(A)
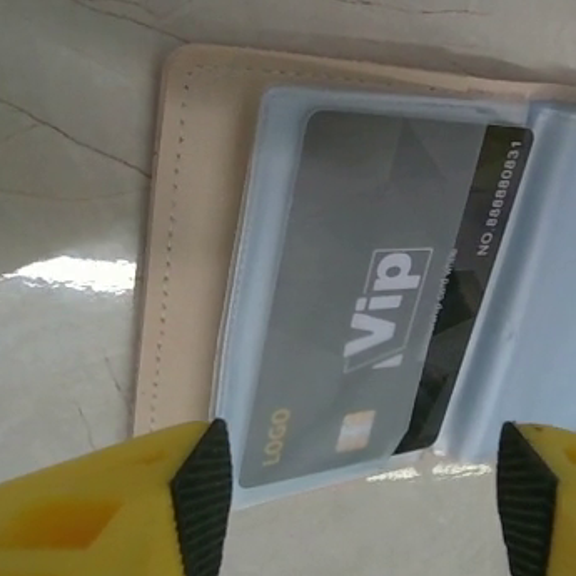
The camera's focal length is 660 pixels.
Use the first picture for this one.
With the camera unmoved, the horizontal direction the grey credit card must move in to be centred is left.
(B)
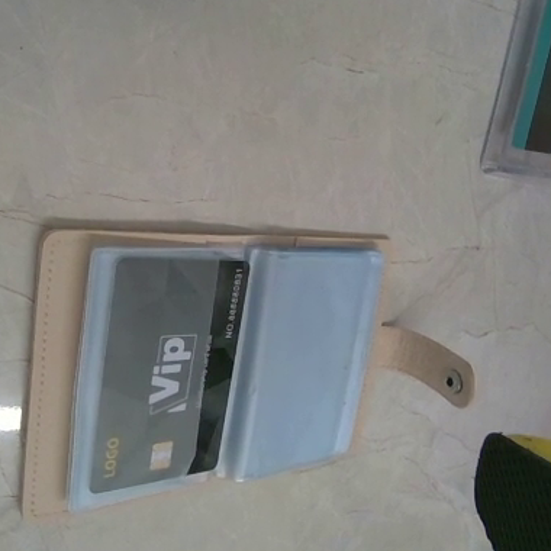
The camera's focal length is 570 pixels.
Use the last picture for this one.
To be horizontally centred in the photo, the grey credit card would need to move right.
